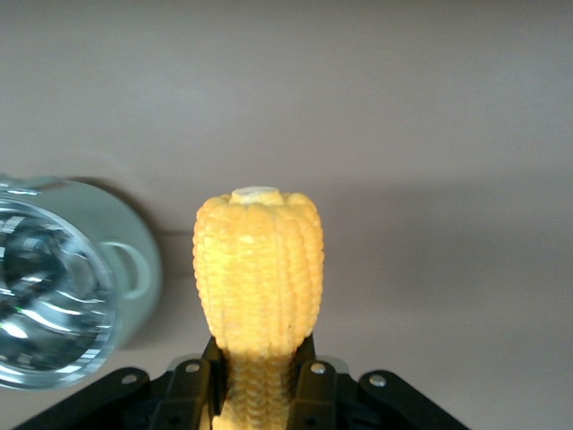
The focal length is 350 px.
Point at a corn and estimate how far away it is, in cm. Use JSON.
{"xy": [257, 237], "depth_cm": 11.6}
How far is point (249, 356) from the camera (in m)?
0.124
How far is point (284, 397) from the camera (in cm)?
12.9
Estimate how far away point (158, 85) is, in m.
0.458
